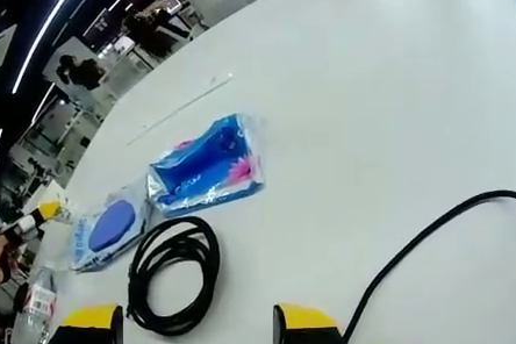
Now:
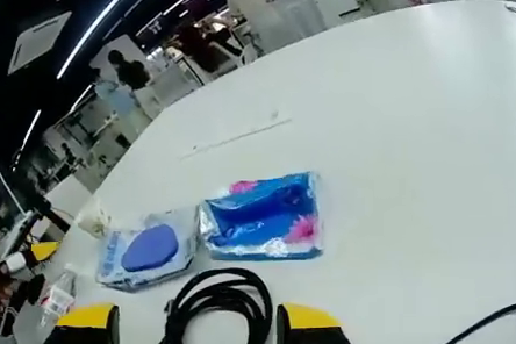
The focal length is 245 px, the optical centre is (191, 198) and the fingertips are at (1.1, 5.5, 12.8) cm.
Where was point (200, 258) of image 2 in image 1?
[153, 219]
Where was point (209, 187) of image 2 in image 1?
[158, 156]
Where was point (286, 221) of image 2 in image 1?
[225, 166]
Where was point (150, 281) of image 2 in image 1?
[114, 254]
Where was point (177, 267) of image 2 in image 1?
[134, 234]
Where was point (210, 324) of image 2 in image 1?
[168, 277]
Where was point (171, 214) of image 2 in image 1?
[126, 189]
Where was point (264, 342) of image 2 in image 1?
[215, 280]
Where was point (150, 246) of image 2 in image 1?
[111, 223]
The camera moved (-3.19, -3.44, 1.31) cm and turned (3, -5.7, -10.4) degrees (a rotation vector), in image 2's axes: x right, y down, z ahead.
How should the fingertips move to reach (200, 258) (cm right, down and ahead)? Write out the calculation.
In image 1: (153, 219)
Lens distortion: small
With the camera's turn undone = (153, 219) rotated by (-3, 5.7, 10.4) degrees = (173, 227)
Parallax in y = 227 - 258 = -31 px
Pixels from centre = 227 - 198 = 29 px
Depth = (focal length × move down - pixels from centre × move ahead) / parallax = (245 × (-3.44) - 29 × 1.31) / (-31) = (-842.8 - 37.99) / (-31) = -880.79 / (-31) = 28.4 cm
Right of the camera ≈ 1.0 cm
Down from the camera ≈ 7.1 cm
From the fingertips = (right, down, depth) - fingertips = (1.0, 7.1, 28.4) - (1.1, 5.5, 12.8) = (-0.1, 1.6, 15.6) cm
Between the fingers? no
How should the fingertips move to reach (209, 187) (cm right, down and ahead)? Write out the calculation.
In image 1: (158, 156)
Lens distortion: small
With the camera's turn undone = (158, 156) rotated by (-3, 5.7, 10.4) degrees = (189, 166)
Parallax in y = 166 - 187 = -21 px
Pixels from centre = 166 - 198 = -32 px
Depth = (focal length × move down - pixels from centre × move ahead) / parallax = (245 × (-3.44) - (-32) × 1.31) / (-21) = (-842.8 - (-41.92)) / (-21) = -800.88 / (-21) = 38.1 cm
Right of the camera = (x - centre x) × depth / focal length = (209 - 191) × 38.1 / 245 = 2.8 cm
Down from the camera = (y - centre y) × depth / focal length = (187 - 198) × 38.1 / 245 = -1.7 cm
From the fingertips = (right, down, depth) - fingertips = (2.8, -1.7, 38.1) - (1.1, 5.5, 12.8) = (1.7, -7.2, 25.3) cm
Between the fingers? no
